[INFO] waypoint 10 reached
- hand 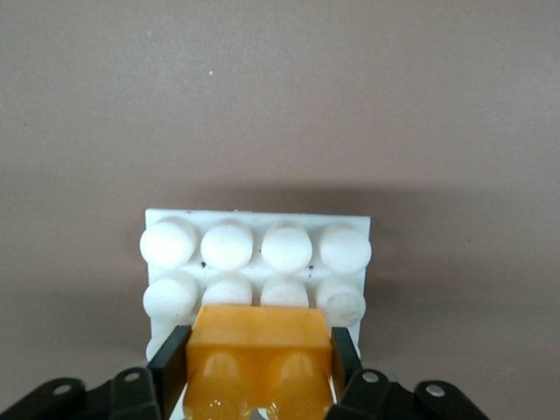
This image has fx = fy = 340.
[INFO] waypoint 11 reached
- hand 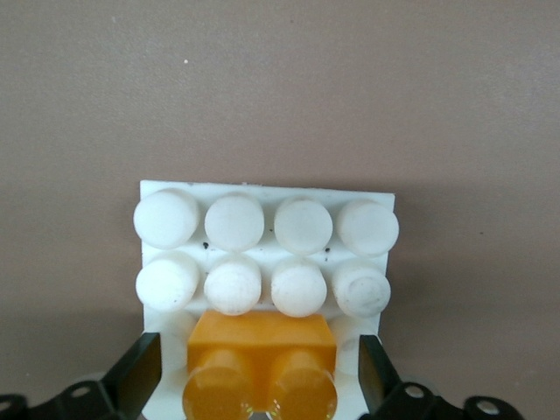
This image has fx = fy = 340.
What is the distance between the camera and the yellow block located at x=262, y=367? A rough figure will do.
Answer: 14 cm.
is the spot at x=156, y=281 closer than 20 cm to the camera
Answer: Yes.
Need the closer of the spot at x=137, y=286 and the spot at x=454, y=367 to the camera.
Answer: The spot at x=137, y=286.
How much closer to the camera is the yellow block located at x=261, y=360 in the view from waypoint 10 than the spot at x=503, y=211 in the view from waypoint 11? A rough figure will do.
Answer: 4 cm.
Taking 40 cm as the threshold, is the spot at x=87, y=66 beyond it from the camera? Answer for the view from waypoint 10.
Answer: No.
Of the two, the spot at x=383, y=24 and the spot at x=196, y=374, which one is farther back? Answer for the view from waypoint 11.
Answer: The spot at x=383, y=24.
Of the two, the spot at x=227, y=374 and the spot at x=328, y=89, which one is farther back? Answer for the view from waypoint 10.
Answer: The spot at x=328, y=89.
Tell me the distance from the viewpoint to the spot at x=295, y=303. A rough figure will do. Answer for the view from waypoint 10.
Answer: 18 cm.
